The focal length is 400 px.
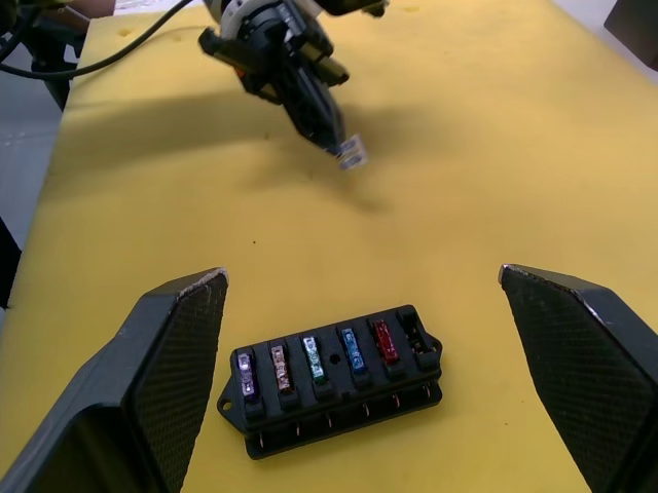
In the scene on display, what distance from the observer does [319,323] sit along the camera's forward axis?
0.224 meters

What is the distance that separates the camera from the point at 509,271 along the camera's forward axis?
0.327 feet

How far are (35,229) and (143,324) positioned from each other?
0.262 metres

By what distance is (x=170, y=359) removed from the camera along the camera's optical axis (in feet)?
0.221

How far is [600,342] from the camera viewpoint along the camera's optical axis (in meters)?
0.066

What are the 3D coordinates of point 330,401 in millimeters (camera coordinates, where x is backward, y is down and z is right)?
(-179, 69, 2)

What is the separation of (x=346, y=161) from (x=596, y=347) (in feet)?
0.705

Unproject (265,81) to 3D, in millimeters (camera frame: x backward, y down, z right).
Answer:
(-277, -114, -42)

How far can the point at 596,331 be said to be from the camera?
0.222 feet

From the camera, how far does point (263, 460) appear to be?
0.587 ft

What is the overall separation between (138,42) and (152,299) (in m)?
0.421

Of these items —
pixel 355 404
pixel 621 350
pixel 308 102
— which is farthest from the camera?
pixel 308 102

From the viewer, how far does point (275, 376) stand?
18.6 centimetres

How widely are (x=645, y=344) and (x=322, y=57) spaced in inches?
10.52

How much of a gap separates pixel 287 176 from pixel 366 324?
0.133m

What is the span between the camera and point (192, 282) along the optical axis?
8.4cm

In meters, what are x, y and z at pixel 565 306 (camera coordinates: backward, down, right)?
(-0.076, 0.012, 0.046)

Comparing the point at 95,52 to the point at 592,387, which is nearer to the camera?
the point at 592,387

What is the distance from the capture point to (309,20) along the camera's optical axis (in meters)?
0.263

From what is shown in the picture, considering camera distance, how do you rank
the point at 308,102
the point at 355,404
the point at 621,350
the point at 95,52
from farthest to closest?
the point at 95,52, the point at 308,102, the point at 355,404, the point at 621,350

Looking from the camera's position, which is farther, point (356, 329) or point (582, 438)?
point (356, 329)

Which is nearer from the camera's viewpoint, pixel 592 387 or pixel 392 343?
pixel 592 387

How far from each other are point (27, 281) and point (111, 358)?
238mm
